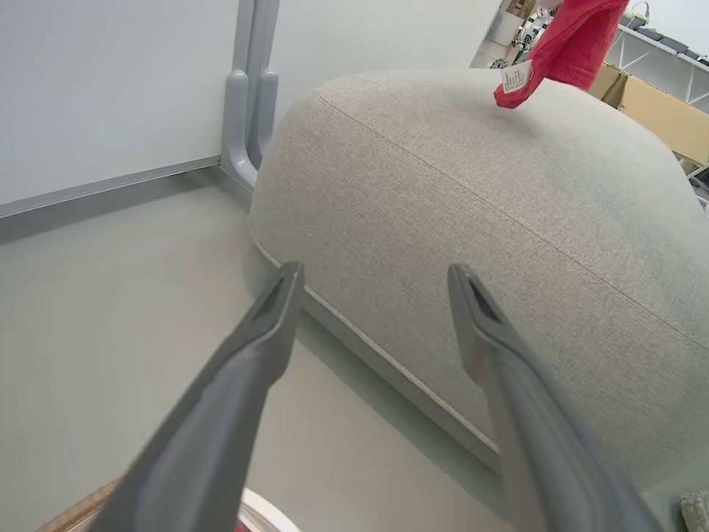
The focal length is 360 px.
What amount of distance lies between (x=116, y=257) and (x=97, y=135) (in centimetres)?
17.6

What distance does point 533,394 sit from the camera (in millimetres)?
66

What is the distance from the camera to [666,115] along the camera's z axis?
54.88 inches

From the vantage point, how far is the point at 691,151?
4.725 ft

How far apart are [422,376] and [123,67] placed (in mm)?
547

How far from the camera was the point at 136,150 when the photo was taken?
1.818ft

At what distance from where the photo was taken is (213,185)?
29.25 inches

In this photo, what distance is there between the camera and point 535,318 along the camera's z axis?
31.5cm

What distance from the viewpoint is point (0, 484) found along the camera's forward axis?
0.330 m

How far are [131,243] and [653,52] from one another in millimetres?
3850

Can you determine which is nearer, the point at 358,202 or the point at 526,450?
the point at 526,450

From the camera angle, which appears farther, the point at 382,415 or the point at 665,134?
the point at 665,134

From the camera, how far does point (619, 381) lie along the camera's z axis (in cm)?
29.8

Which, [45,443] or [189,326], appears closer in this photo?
[45,443]

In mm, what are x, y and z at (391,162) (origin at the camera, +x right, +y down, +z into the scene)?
(38, -103, 354)

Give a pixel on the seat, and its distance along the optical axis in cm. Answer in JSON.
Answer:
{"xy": [520, 222], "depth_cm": 31.8}

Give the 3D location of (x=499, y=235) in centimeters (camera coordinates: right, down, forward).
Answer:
(13.1, -2.8, 31.9)

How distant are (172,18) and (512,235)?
0.516 m
